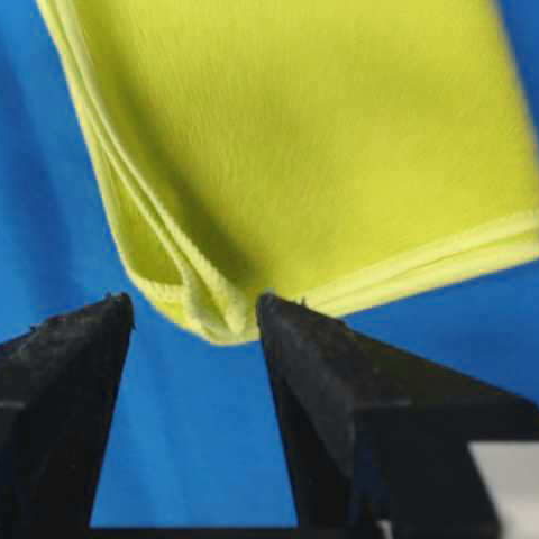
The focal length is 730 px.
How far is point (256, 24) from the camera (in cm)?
24.5
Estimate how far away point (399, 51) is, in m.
0.240
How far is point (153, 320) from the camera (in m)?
0.261
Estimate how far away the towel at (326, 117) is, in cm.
24.3
